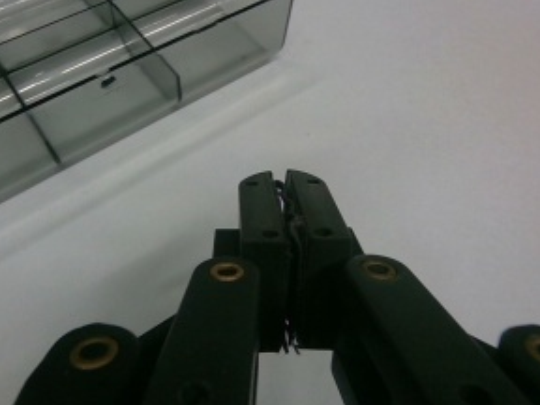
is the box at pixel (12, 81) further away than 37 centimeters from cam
no
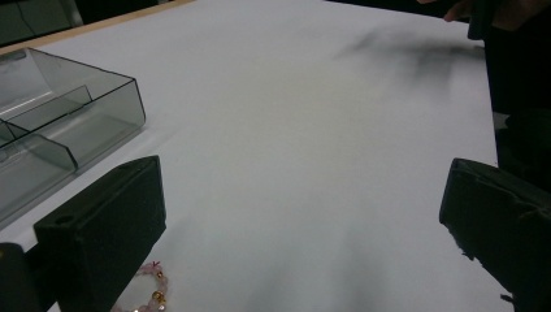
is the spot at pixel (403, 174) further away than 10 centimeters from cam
yes
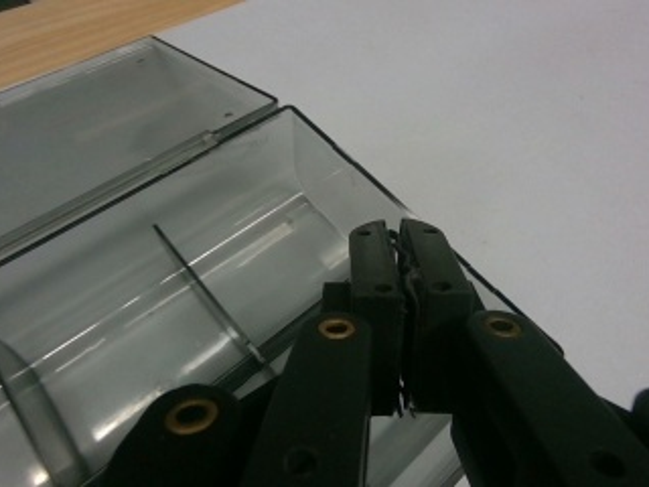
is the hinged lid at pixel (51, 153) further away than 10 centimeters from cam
yes
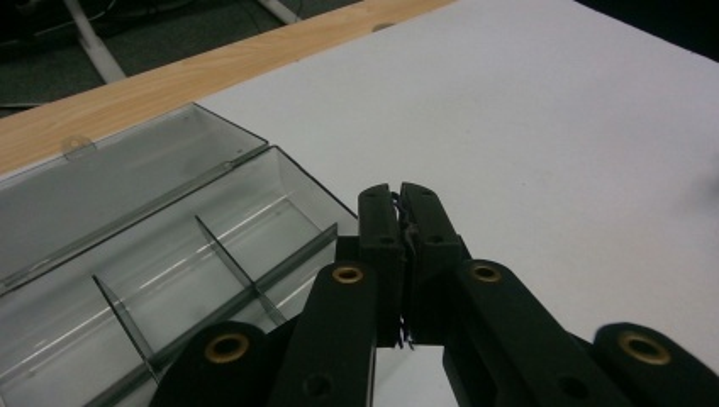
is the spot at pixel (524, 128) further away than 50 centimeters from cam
no
